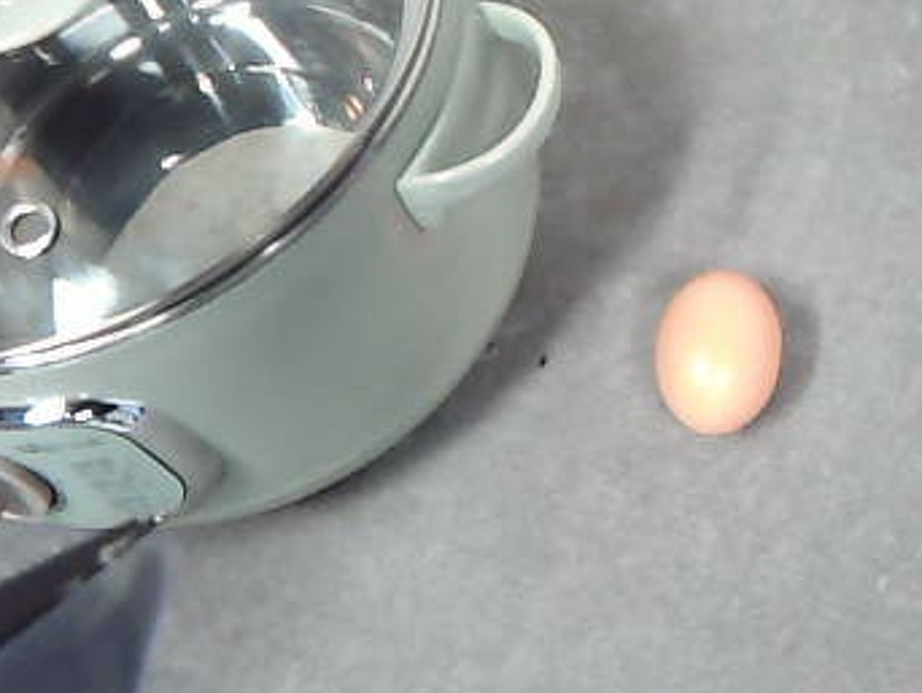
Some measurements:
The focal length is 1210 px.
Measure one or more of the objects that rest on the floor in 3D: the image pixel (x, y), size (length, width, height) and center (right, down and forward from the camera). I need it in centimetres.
1. brown egg: [718, 343]; [5.2, 4.0, 3.6]; [8.8, 0.6, 40.4] cm

